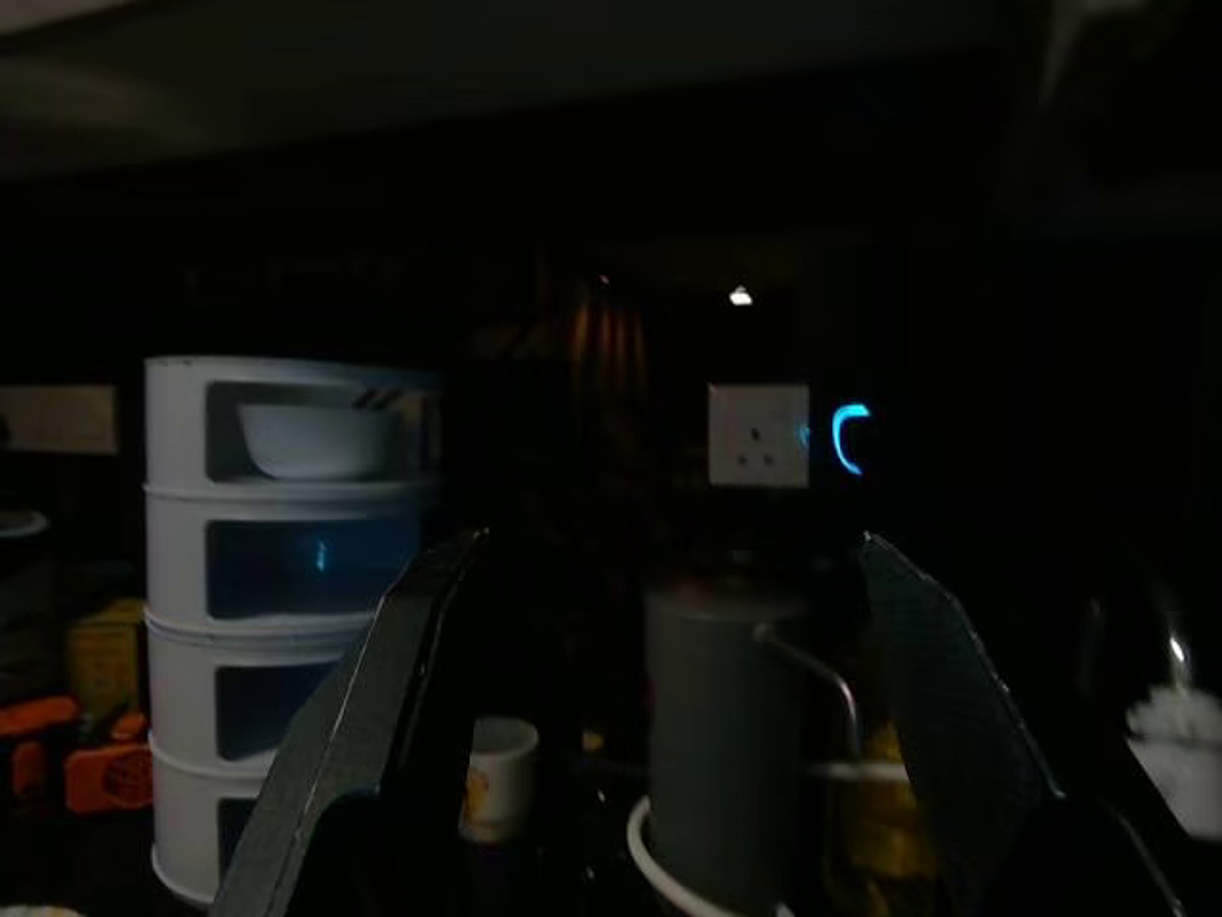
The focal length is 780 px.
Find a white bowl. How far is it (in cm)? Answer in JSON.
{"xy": [294, 440], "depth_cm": 57.1}
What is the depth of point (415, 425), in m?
0.63
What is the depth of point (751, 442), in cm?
63.1
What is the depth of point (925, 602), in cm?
8.6
